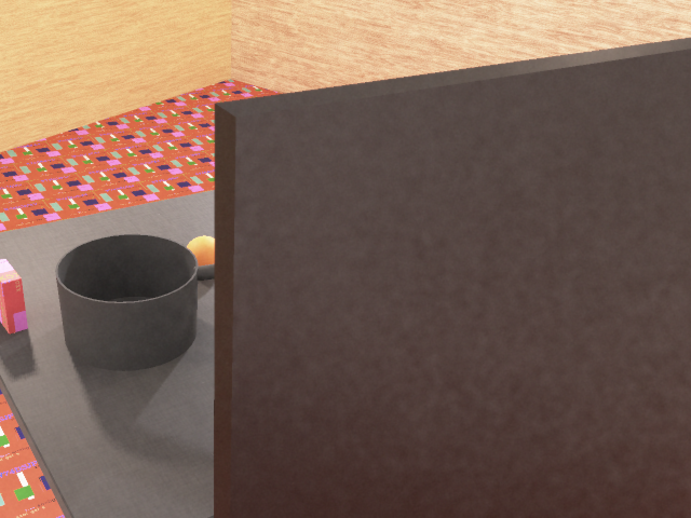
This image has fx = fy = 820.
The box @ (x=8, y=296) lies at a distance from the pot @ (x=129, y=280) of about nineteen centimetres.
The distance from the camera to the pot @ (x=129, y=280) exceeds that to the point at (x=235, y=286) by ninety centimetres.
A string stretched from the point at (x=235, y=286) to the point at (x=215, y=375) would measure seven centimetres.
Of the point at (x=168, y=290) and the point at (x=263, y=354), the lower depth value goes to the point at (x=263, y=354).
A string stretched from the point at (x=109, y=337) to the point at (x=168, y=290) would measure nineteen centimetres.
